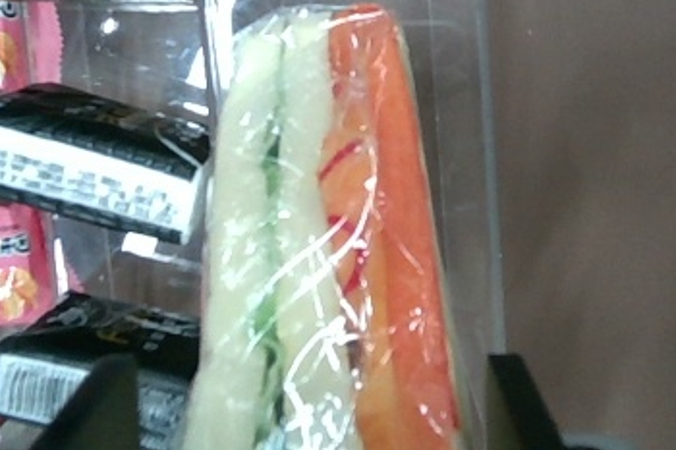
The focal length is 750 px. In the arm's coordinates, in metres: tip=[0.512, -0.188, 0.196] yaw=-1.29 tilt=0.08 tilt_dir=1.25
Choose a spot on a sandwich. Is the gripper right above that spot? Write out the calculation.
Sandwich: pixel (319, 294)
Going straight down, the gripper lands at: (317, 374)
Gap right in the picture ≈ 0.002 m
Gap up in the picture ≈ 0.020 m
Picture right, in the arm's axes = (cos(yaw), sin(yaw)) = (cos(-1.29), sin(-1.29)) = (0.277, -0.961)
Picture up, in the arm's axes = (-sin(yaw), cos(yaw)) = (0.961, 0.277)
Move = gap right × picture right + gap up × picture up = 0.002 × (0.277, -0.961) + 0.020 × (0.961, 0.277) = (0.020, 0.004) m
Target = tip + move = (0.512, -0.188) + (0.020, 0.004) = (0.532, -0.184) m
Length of the move = √(0.020² + 0.004²) = 0.02040 m
Lined up (within 0.02 m)? 0.02040 ≥ 0.02, so no
